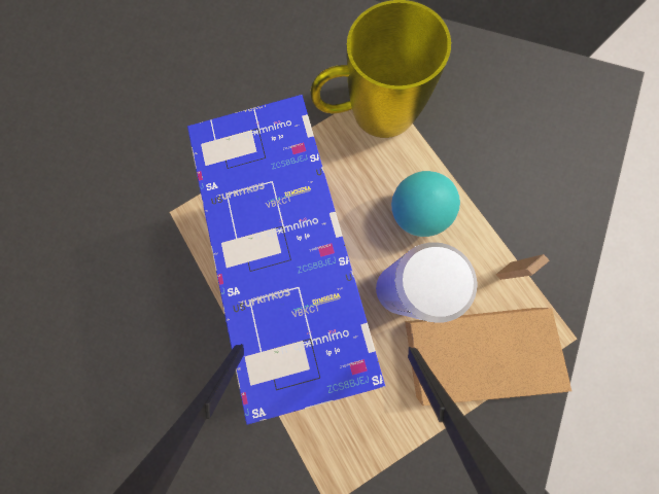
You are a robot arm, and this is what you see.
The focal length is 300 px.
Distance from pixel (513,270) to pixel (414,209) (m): 0.116
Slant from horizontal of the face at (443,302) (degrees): 0
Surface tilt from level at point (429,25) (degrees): 90
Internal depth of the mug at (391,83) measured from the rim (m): 0.090
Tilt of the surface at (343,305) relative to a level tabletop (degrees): 0
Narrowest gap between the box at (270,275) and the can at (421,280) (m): 0.025
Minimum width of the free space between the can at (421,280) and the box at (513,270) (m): 0.077
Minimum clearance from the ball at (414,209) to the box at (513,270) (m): 0.073
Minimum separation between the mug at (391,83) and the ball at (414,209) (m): 0.059
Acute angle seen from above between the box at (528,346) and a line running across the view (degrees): 6
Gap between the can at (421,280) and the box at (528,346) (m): 0.007
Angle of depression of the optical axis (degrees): 79
